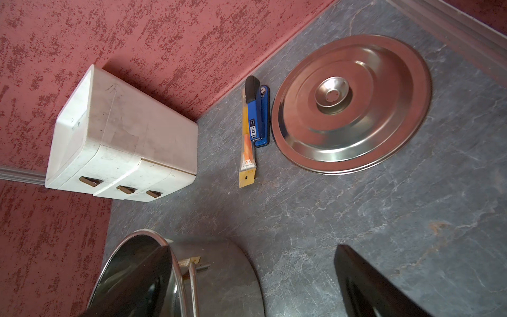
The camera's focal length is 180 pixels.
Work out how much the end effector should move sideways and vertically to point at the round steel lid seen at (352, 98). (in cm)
17.3cm right, 3.3cm up
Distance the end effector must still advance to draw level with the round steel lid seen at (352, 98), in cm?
25.1cm
